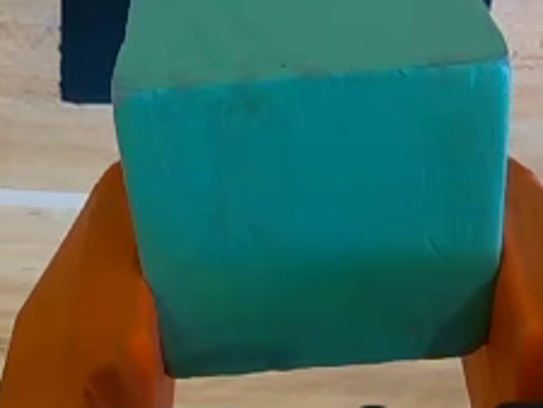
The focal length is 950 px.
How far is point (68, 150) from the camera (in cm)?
24.4
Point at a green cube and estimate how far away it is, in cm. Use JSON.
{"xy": [314, 153], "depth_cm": 10.0}
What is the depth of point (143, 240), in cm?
10.6
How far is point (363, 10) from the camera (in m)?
0.106
